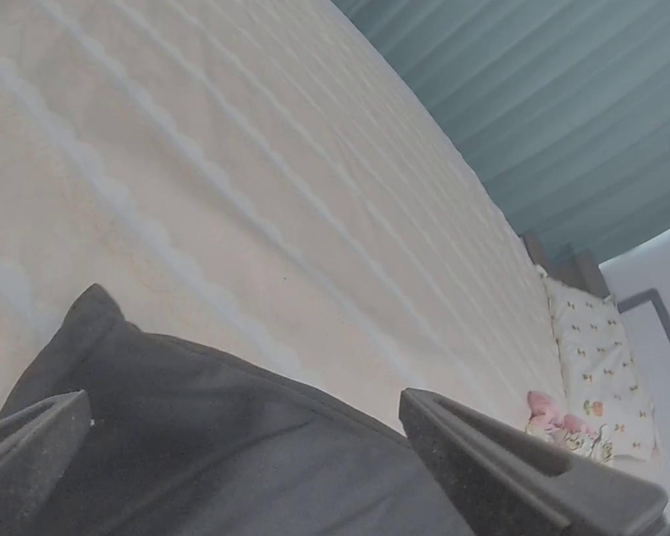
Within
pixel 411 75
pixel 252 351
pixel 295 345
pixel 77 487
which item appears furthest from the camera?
pixel 411 75

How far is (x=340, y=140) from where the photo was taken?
1.352 feet

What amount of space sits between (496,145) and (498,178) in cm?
15.7

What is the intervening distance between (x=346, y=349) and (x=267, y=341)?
77mm

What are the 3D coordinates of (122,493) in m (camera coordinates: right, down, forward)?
(-0.082, 0.099, 0.110)

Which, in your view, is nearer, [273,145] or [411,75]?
[273,145]

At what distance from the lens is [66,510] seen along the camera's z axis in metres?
0.09

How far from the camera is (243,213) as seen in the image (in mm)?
235

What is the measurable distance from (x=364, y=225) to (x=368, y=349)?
0.14 m

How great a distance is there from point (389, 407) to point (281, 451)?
0.402 feet

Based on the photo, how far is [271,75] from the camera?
355mm

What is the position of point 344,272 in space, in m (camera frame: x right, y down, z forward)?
(0.008, 0.004, 0.303)

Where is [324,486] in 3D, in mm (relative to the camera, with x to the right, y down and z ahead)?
(0, 137, 199)

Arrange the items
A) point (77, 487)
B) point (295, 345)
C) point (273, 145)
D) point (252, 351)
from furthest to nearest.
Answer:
point (273, 145) > point (295, 345) > point (252, 351) > point (77, 487)

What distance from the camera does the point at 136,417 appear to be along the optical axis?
5.00 inches

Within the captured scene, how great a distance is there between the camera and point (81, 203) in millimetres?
143

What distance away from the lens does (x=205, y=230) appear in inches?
8.02

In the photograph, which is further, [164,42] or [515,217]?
[515,217]

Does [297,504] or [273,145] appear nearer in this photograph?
[297,504]

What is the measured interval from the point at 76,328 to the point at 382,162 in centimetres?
45.7

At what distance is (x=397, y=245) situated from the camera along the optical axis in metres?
0.41

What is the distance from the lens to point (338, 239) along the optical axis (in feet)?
1.04

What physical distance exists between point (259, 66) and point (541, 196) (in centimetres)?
155.6
